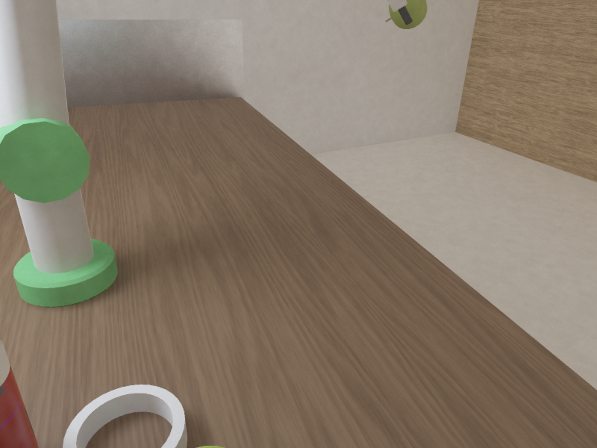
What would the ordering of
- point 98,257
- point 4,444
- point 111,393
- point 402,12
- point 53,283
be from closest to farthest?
point 4,444 → point 111,393 → point 53,283 → point 98,257 → point 402,12

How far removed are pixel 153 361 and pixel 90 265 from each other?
0.173 metres

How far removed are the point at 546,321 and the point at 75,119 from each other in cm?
182.7

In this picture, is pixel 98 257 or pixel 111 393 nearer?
pixel 111 393

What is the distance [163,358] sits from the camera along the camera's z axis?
49.4 cm

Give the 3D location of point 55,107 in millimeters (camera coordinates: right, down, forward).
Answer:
(-260, -125, 499)

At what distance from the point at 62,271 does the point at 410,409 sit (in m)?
0.430

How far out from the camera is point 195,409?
436mm

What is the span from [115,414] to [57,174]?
26.0 cm

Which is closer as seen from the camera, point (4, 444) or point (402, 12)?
point (4, 444)

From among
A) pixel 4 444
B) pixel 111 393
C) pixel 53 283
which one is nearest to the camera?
pixel 4 444

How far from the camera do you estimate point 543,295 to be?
2.004 m

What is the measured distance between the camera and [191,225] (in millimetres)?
761

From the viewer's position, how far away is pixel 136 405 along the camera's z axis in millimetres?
428

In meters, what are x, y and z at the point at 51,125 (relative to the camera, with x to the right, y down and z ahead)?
(-0.257, -0.103, 0.485)

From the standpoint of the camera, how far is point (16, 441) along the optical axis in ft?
1.125

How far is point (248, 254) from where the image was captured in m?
0.684

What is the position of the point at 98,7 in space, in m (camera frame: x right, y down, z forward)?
(-1.084, -1.169, 2.525)

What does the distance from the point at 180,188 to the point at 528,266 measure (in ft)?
6.152

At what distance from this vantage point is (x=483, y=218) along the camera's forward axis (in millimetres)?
2658

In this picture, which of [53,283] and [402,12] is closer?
[53,283]

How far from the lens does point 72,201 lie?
1.800ft

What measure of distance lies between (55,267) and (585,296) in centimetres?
211.0
